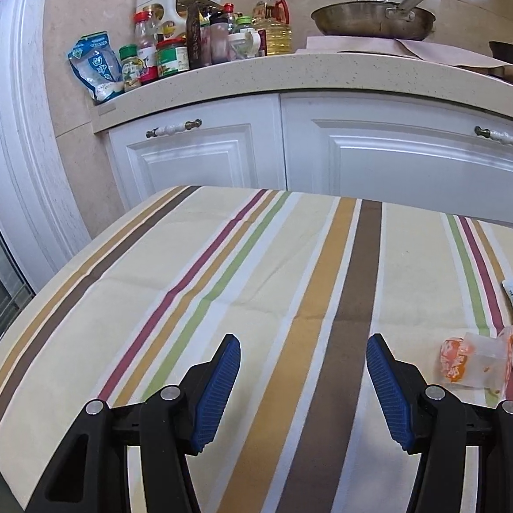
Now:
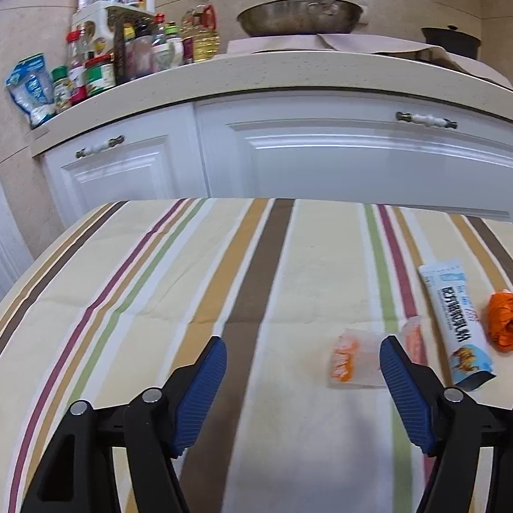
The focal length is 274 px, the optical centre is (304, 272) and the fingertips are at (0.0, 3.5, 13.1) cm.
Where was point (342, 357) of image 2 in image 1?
[460, 358]
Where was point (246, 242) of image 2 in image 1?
[342, 241]
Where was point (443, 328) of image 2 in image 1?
out of view
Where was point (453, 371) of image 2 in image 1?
out of view
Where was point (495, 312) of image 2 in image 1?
out of view
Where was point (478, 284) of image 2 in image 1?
out of view
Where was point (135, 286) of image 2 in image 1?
[224, 274]
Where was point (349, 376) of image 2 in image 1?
[459, 376]
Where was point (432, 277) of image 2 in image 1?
out of view
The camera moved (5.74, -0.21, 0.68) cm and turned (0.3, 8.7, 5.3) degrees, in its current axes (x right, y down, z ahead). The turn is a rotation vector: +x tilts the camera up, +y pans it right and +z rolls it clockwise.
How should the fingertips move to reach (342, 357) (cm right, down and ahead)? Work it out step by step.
Same point in image 1: (460, 358)
Lens distortion: too large to triangulate
Depth: about 15.4 cm
Right of the camera: about 2.2 cm
Down from the camera: about 5.0 cm
Offset = (right, down, depth) - fingertips = (2.2, 5.0, 15.4) - (0.0, 3.5, 13.1) = (2.2, 1.5, 2.3) cm
Would closing now pinch that exact spot? no
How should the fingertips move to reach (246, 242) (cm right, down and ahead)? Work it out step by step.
Same point in image 1: (342, 241)
Lens distortion: small
Corrected for the turn = (342, 241) rotated by (-0.3, -8.7, -5.3) degrees = (297, 241)
Disparity in x = 297 - 246 = 51 px
Pixels from centre = 297 - 304 = -7 px
Depth = (focal length * move right - pixels from centre * move ahead) / disparity = (274 * 5.74 - (-7) * 0.68) / 51 = (1572.76 - (-4.76)) / 51 = 1577.52 / 51 = 30.9 cm
Right of the camera: about -6.6 cm
Down from the camera: about -3.5 cm
Offset = (right, down, depth) - fingertips = (-6.6, -3.5, 30.9) - (0.0, 3.5, 13.1) = (-6.6, -7.0, 17.8) cm
Would closing now pinch that exact spot? no
